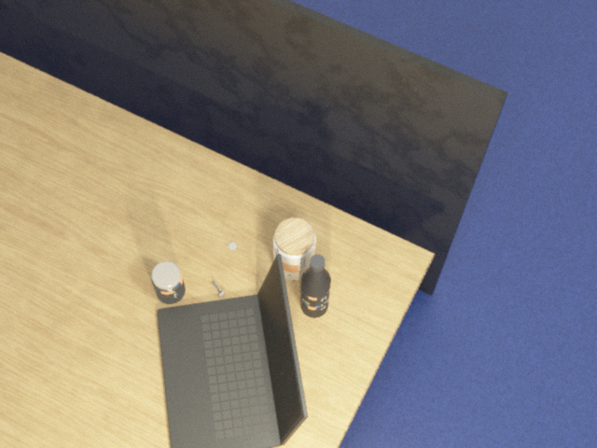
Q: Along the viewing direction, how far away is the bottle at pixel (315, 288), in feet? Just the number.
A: 6.1
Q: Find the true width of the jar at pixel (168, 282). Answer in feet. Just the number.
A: 0.2
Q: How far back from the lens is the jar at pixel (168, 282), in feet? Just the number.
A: 6.3
